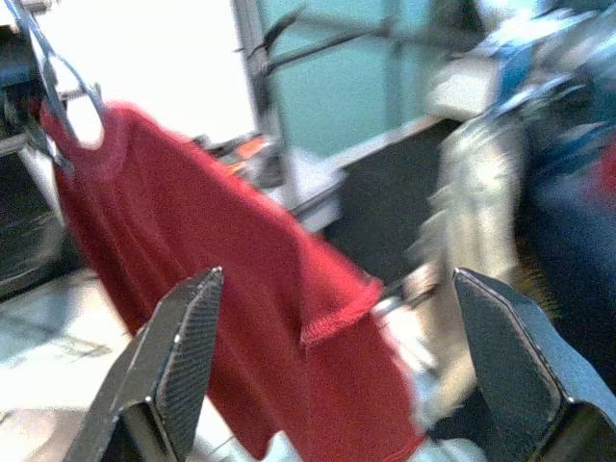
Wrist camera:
What's the distance from my viewpoint to the surface at (477, 350) (centimeters)? Tell me briefly.
Answer: Its depth is about 10 centimeters.
How distant is the surface at (141, 433) from the surface at (529, 440) (centimeters)? Tell me briefly.
Answer: Roughly 7 centimeters in a straight line.
Next, the distance between the surface at (572, 407) and the surface at (166, 305). Answer in centimeters. Tell me briefly.
Answer: 8 centimeters or so.
What is the distance between the camera and the surface at (529, 440) (centimeters)? Tell me briefly.
Answer: Estimated at 7 centimeters.
Looking at this photo, what's the depth of the surface at (177, 346) (centimeters)? Tell me briefly.
Answer: Depth: 8 centimeters.
Is the surface at (136, 165) more than 10 centimeters from where the picture was taken?
Answer: yes
Measured from the camera, is the surface at (141, 433) farther than the surface at (166, 305)?
Answer: no
